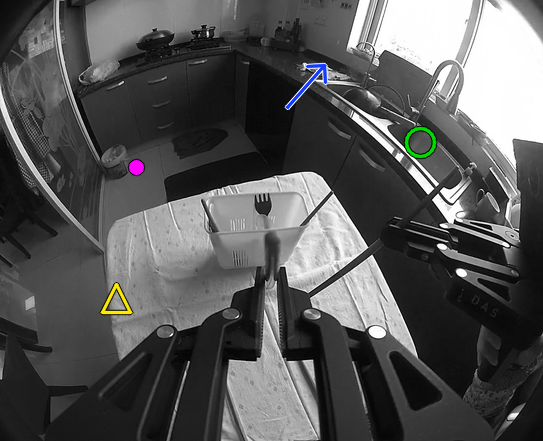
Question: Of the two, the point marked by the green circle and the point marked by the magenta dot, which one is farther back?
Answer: The point marked by the magenta dot

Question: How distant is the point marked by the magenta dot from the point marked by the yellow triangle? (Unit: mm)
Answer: Approx. 1564 millimetres

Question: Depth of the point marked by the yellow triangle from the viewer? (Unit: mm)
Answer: Approx. 328 millimetres

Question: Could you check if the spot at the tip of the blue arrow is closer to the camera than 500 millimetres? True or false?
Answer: False

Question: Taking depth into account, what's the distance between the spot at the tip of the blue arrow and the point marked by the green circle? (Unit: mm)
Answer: Approx. 752 millimetres

